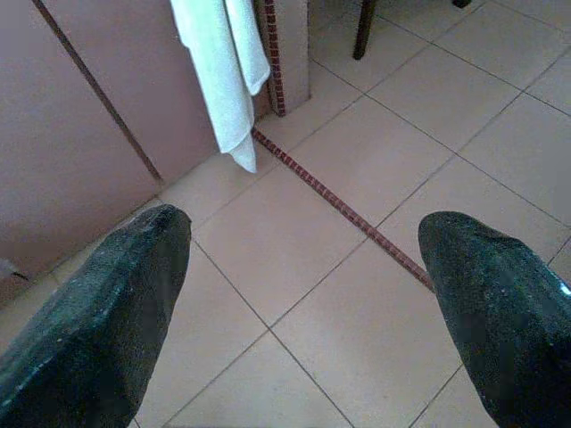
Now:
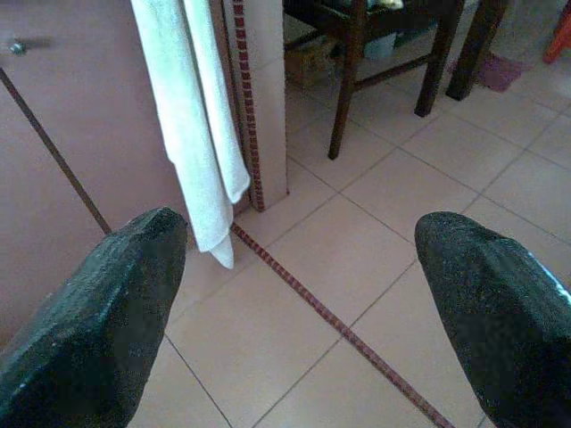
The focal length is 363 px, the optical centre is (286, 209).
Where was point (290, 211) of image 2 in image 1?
[313, 115]
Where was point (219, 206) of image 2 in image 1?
[238, 98]
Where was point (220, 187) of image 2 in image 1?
[239, 75]
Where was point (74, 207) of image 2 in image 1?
[87, 99]
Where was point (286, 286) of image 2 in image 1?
[310, 190]
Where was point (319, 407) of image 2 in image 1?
[345, 301]
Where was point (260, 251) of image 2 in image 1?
[283, 155]
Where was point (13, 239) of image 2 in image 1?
[30, 132]
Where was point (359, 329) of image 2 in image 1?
[386, 230]
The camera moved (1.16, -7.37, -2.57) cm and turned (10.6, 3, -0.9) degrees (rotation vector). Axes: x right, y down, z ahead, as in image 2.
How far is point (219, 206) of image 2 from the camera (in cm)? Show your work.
Match in image 1: (238, 98)
Lens distortion: small
Corrected for the turn = (238, 98) rotated by (-10.6, -3, 0.9) degrees = (222, 167)
Disparity in y = 167 - 206 = -39 px
Pixels from centre = 167 - 209 = -42 px
Depth = (focal length * move down - pixels from centre * move ahead) / disparity = (363 * (-7.37) - (-42) * (-2.57)) / (-39) = (-2675.31 - 107.94) / (-39) = -2783.25 / (-39) = 71.4 cm
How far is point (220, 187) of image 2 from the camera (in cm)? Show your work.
Match in image 1: (239, 75)
Lens distortion: small
Corrected for the turn = (239, 75) rotated by (-10.6, -3, 0.9) degrees = (224, 146)
Disparity in y = 146 - 187 = -41 px
Pixels from centre = 146 - 209 = -63 px
Depth = (focal length * move down - pixels from centre * move ahead) / disparity = (363 * (-7.37) - (-63) * (-2.57)) / (-41) = (-2675.31 - 161.91) / (-41) = -2837.22 / (-41) = 69.2 cm
